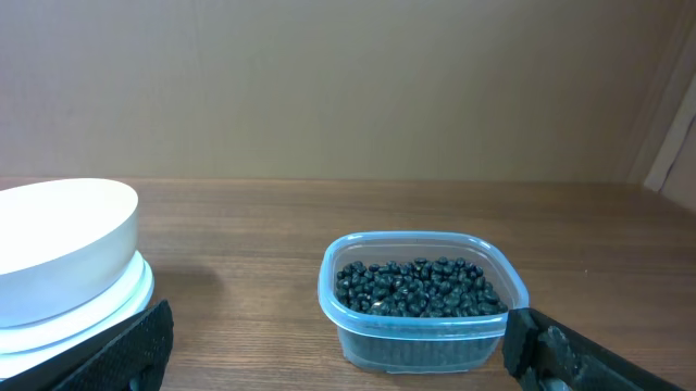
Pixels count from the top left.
**With 40 cm more along my pointing direction, would I still be short of the bowl at (x=69, y=222)? Write 1 for yes and 0 for no.**
0

**My fingers vs the bowl at (x=69, y=222): how far apart, left to right?**
left 29.5 cm

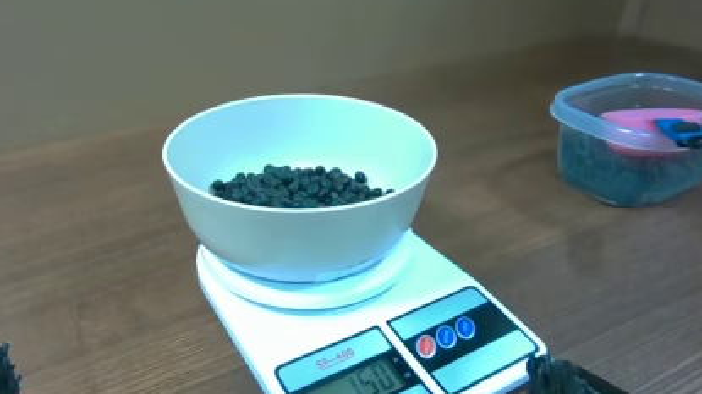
**With 10 cm more along my pointing direction, would I still be short of the white bowl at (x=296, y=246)? Write 1 for yes and 0 for no.**
1

**My fingers vs the scale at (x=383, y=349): how far apart, left to right?**
right 5.3 cm

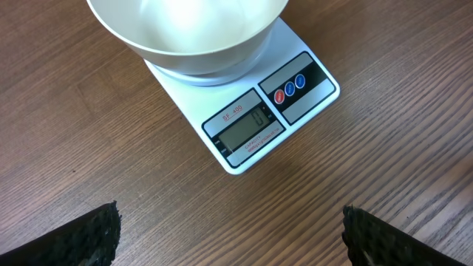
**With 8 cm more along my pointing direction, would I still be short of the display? Write 1 for yes and 0 for no.**
1

**My fingers vs the display: how far apart, left to right?**
right 1.9 cm

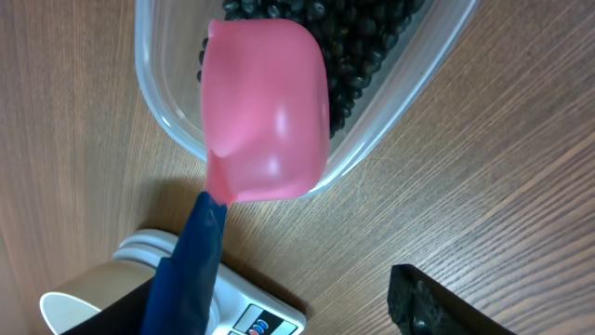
**My fingers vs the scoop at (x=263, y=89): how far apart, left to right?**
left 1.0 cm

